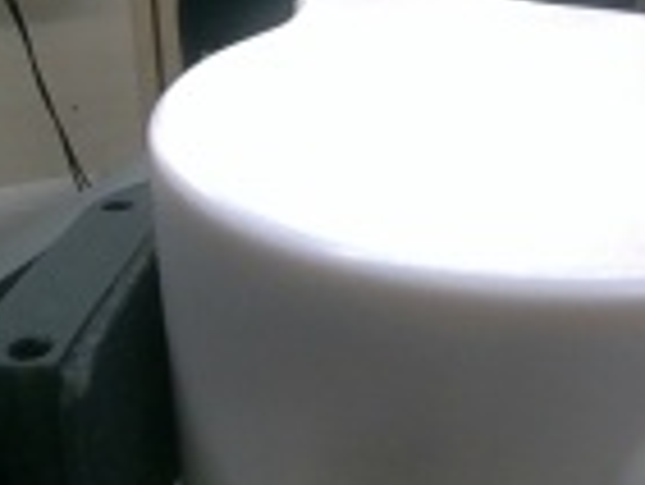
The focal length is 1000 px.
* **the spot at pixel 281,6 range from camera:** 95.3 cm
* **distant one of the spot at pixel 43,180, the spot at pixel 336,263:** The spot at pixel 43,180
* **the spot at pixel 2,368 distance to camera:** 7.2 cm
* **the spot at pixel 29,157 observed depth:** 152.4 cm
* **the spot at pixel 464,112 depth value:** 7.7 cm
